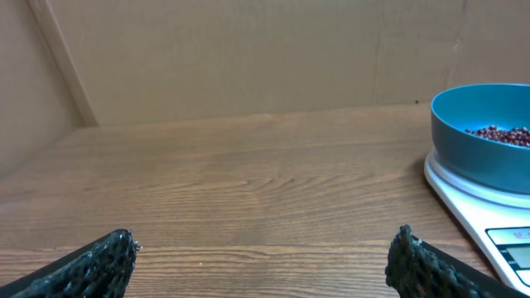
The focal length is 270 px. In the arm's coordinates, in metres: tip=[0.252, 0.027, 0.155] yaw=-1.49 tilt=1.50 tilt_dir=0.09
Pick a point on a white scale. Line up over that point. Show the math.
White scale: at (490, 210)
Where the gripper would land: below the image
Offset right in the image ≈ 0.220 m
Offset up in the image ≈ 0.143 m
Image right, in the arm's axes = (cos(yaw), sin(yaw)) = (cos(-1.49), sin(-1.49)) = (0.081, -0.997)
Image up, in the arm's axes = (-sin(yaw), cos(yaw)) = (0.997, 0.081)
Move = offset right × image right + offset up × image up = 0.220 × (0.081, -0.997) + 0.143 × (0.997, 0.081) = (0.160, -0.208) m
Goal = tip + move = (0.252, 0.027) + (0.160, -0.208) = (0.412, -0.181) m
Length of the move = √(0.160² + (-0.208)²) = 0.262 m
Lined up to begin with (within 0.02 m)? 0.262 ≥ 0.02, so no
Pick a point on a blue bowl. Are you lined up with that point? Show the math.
Blue bowl: at (474, 107)
Where the gripper would land: below the image
Offset right in the image ≈ 0.276 m
Offset up in the image ≈ 0.277 m
Image right, in the arm's axes = (cos(yaw), sin(yaw)) = (cos(-1.49), sin(-1.49)) = (0.081, -0.997)
Image up, in the arm's axes = (-sin(yaw), cos(yaw)) = (0.997, 0.081)
Move = offset right × image right + offset up × image up = 0.276 × (0.081, -0.997) + 0.277 × (0.997, 0.081) = (0.299, -0.253) m
Goal = tip + move = (0.252, 0.027) + (0.299, -0.253) = (0.551, -0.226) m
Length of the move = √(0.299² + (-0.253)²) = 0.392 m
Lined up (within 0.02 m)? 0.392 ≥ 0.02, so no
